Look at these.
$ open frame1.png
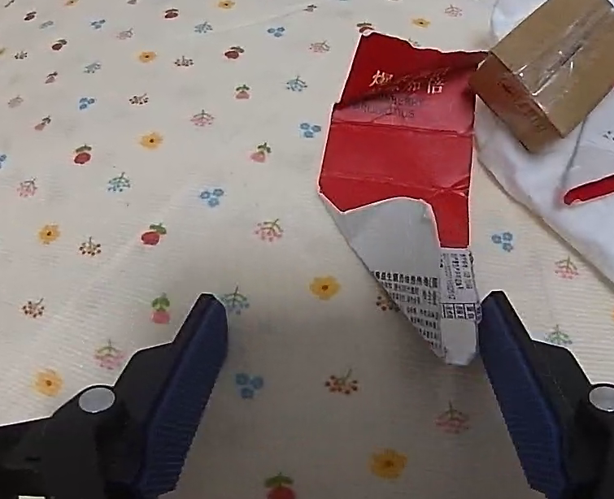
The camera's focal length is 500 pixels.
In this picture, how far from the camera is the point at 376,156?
About 14.2 centimetres from the camera.

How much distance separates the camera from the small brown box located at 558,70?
That's 11.7 centimetres.

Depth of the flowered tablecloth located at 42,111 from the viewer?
The depth is 17.4 centimetres.

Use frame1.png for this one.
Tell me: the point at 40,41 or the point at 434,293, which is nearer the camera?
The closer one is the point at 434,293.

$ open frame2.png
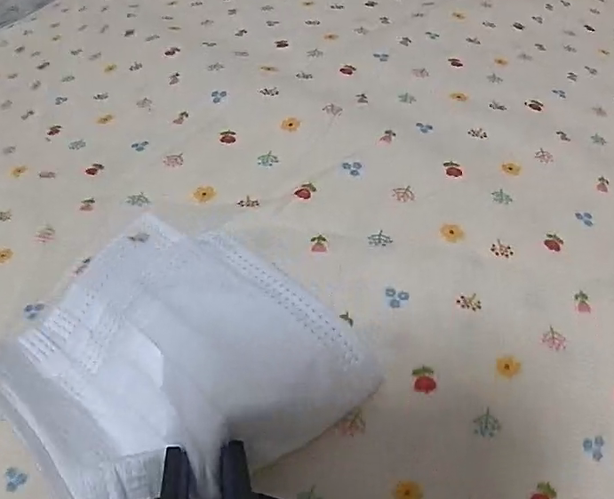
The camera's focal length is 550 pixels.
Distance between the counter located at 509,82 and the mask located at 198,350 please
They're about 20.2 centimetres apart.

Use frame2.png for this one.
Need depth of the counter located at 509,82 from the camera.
24.4 centimetres from the camera.

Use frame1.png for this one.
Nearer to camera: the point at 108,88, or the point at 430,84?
The point at 430,84 is nearer the lens.

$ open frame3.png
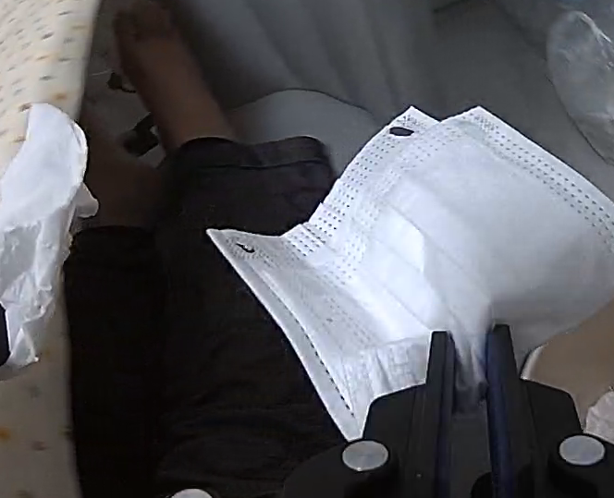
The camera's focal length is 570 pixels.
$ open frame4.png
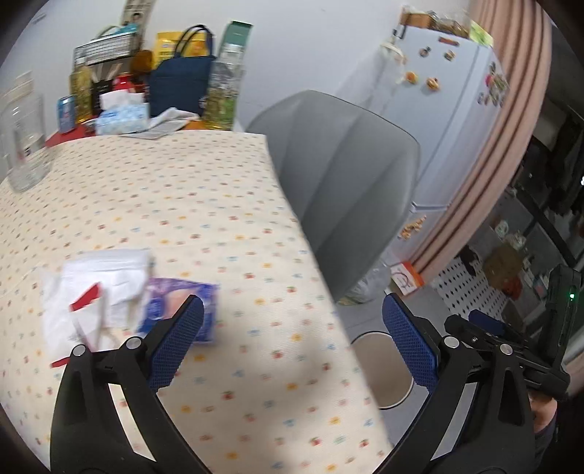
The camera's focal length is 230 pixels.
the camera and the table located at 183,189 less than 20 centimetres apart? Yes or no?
no

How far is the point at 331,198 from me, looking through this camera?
Close to 56.7 centimetres.

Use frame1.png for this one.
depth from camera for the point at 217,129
The point at 217,129 sits about 16.7 centimetres away.

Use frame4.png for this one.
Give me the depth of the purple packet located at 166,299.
Approximately 16.3 centimetres.

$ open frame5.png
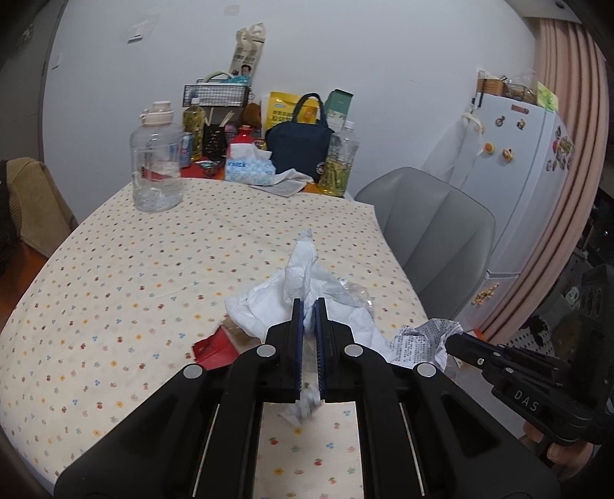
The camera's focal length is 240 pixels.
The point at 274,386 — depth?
Its depth is about 6.5 centimetres.

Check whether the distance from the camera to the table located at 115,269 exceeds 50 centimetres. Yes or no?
no

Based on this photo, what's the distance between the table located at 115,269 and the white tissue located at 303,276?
Around 31.7 centimetres, point to point.

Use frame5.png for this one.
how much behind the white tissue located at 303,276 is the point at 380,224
59.2 centimetres more distance.

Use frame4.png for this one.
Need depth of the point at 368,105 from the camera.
The point at 368,105 sits about 100.8 centimetres away.

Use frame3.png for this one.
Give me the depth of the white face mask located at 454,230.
Depth: 12.8 centimetres.

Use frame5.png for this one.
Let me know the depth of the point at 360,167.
It's 110.9 centimetres away.

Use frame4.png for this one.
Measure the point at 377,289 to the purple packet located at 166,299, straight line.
Roughly 100.6 centimetres in a straight line.

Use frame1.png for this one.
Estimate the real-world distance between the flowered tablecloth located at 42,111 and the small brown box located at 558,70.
About 18.4 centimetres apart.

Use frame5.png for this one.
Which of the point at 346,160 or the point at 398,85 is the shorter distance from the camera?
Closer: the point at 346,160

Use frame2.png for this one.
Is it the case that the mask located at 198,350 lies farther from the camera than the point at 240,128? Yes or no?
no

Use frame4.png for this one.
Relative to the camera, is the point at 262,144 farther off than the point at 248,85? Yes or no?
no

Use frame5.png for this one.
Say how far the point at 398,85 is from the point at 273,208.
About 91.4 centimetres apart.

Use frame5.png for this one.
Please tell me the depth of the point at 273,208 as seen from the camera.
Close to 54.0 centimetres.

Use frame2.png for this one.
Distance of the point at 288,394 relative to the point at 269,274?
Looks like 3.7 centimetres.

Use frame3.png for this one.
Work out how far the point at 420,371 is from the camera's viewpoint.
Its depth is about 12.2 centimetres.

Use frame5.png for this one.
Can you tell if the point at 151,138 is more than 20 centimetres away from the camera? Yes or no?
yes

